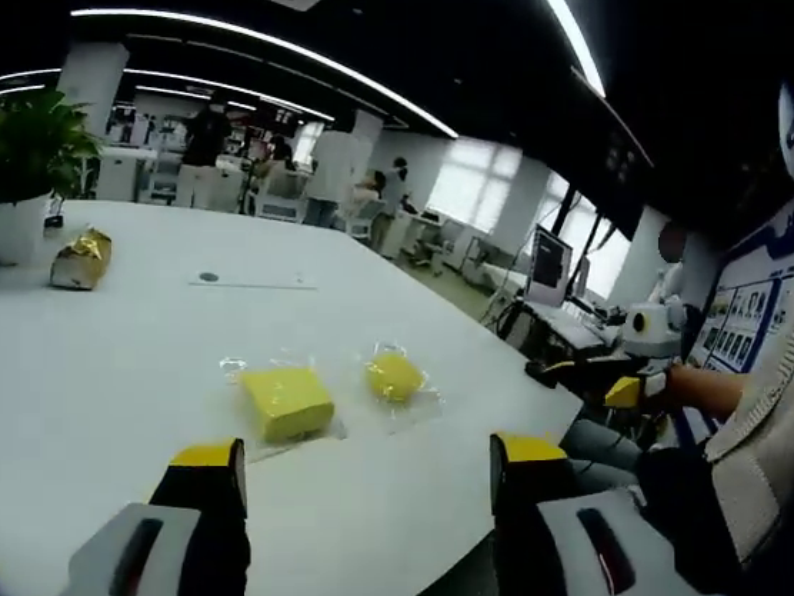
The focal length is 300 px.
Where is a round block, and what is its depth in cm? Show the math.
Location: (394, 375)
Opposite edges: (374, 395), (409, 360)
Size in pixels = √((409 - 374)² + (395 - 360)²) = 49 px
Physical size ≈ 7.3 cm
Depth = focal length · physical size / size in pixels = 300 · 7.3 / 49 = 44.7 cm
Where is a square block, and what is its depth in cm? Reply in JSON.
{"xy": [284, 402], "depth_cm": 28.8}
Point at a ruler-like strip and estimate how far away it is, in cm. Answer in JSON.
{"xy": [252, 280], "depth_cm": 59.9}
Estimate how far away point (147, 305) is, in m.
0.388
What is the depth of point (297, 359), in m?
0.426
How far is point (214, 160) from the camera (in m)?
2.378
